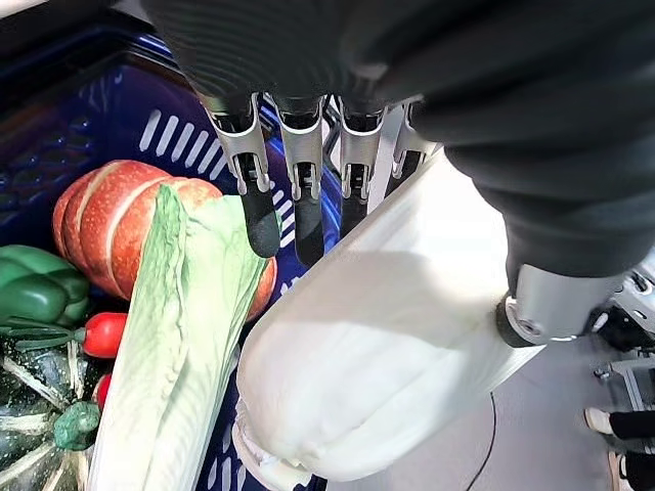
1. Need the farther of the spot at [207, 408] and the spot at [298, 443] from the camera.
The spot at [207, 408].
2. How far away from the viewer does the spot at [316, 242] sit?
~16.2cm.
3. Farther one, the spot at [144, 113] or the spot at [13, 187]?
The spot at [144, 113].
4. What distance is the spot at [140, 43] from the camera at?
~27.2cm.
5. Guess how far the spot at [14, 467] is from the lens.
~26.9cm.
